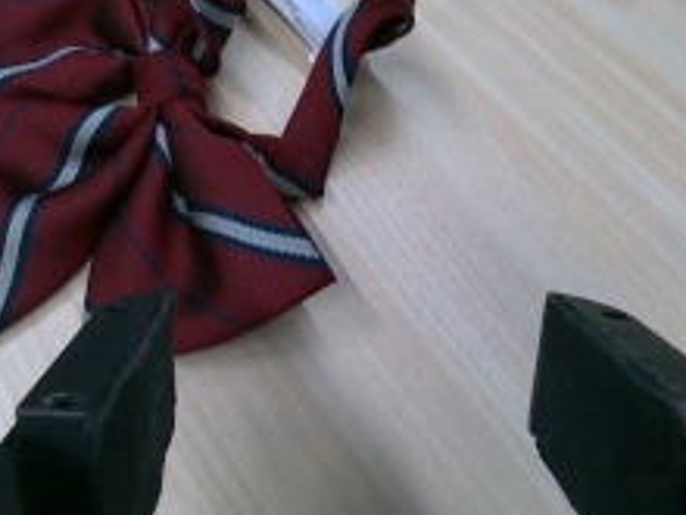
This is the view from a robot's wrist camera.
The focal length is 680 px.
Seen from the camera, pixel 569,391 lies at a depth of 9.1 centimetres.
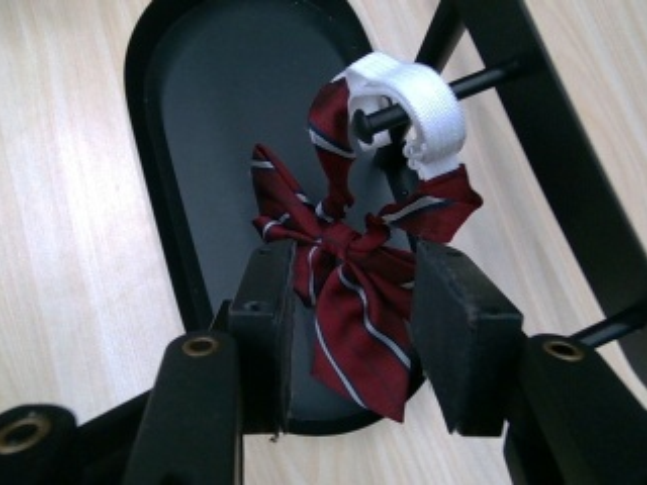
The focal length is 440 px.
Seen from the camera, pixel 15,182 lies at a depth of 28.1 centimetres.
